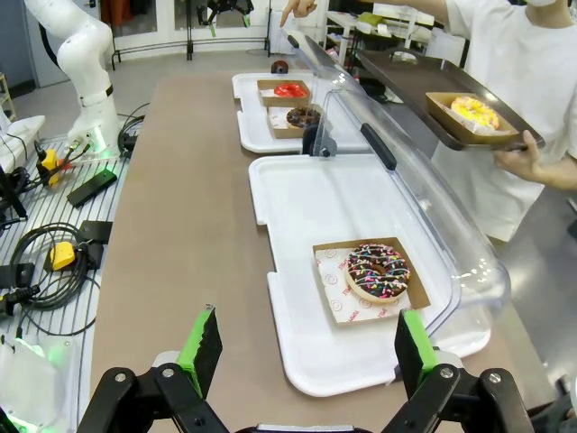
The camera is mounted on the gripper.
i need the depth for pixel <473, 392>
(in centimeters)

~8.1 centimeters.

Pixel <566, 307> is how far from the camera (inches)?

~58.6 inches.

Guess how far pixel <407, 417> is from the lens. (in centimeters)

~7.0 centimeters.

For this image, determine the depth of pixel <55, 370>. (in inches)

~17.1 inches.

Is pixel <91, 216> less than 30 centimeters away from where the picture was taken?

No.

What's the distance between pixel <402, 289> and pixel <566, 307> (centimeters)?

~198.2 centimeters.

